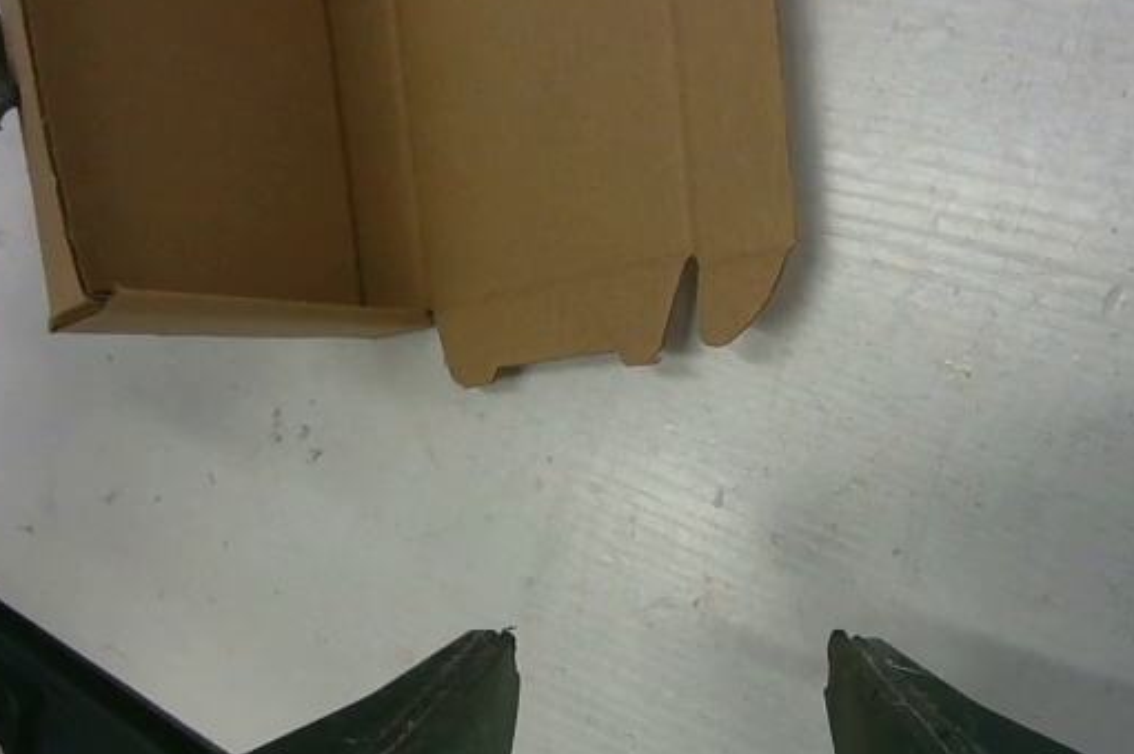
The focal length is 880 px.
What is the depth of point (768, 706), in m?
0.212
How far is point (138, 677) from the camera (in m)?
0.311
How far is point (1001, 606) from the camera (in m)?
0.187
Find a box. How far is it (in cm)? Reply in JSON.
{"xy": [493, 156], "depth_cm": 21.9}
